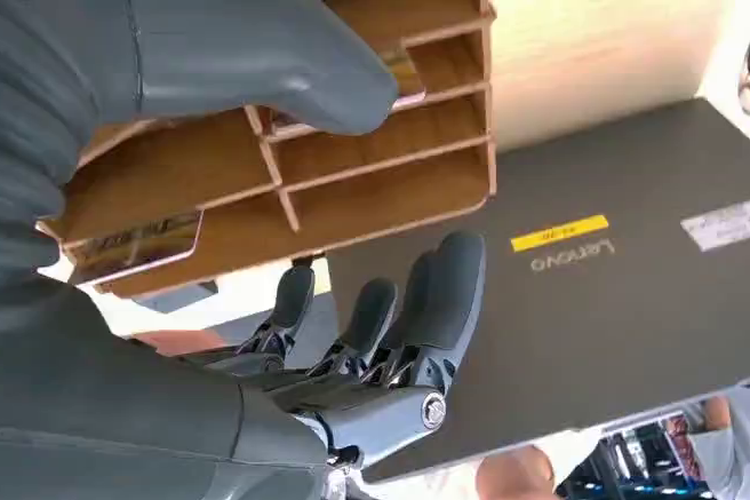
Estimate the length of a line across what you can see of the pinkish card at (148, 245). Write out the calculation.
Actual size ≈ 5.3 cm
Endpoints: (73, 268), (197, 232)
Size in the image = √((197 − 73)² + (268 − 232)²) = 129 px
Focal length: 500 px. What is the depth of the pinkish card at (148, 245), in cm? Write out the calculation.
Depth = focal length × actual size / size in the image = 500 × 5.3 / 129 = 20.5 cm
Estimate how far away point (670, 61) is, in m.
0.393
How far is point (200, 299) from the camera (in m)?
0.526
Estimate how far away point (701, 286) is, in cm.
32.1
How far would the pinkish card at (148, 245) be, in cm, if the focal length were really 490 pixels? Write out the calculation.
Depth = focal length × actual size / size in the image = 490 × 5.3 / 129 = 20.1 cm
